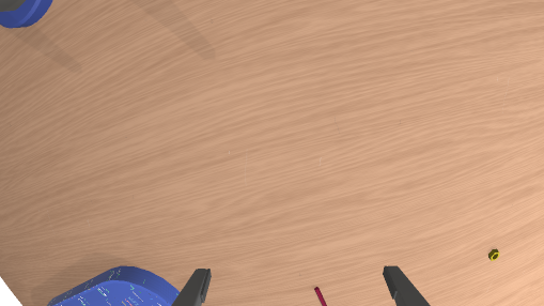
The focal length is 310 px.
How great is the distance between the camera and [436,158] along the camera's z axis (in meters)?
0.248

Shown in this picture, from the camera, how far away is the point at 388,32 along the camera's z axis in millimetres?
213

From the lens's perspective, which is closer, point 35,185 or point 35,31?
point 35,31

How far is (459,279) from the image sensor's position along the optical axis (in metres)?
0.302

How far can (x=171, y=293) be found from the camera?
300mm

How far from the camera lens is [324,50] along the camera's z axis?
220 mm

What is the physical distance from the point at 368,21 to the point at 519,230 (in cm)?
30.5

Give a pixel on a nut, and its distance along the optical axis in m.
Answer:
[494, 255], 0.288 m

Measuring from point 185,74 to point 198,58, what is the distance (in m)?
0.017

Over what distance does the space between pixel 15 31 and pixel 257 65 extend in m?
0.251

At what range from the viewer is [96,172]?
0.263 metres

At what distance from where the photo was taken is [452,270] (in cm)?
29.6

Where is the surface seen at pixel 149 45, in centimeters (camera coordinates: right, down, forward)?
(-9.8, -8.6, 22.1)

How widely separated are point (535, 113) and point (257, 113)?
280 millimetres

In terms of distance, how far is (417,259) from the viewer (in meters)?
0.289

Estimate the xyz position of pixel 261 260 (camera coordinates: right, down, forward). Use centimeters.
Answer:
(-1.1, 10.7, 29.1)
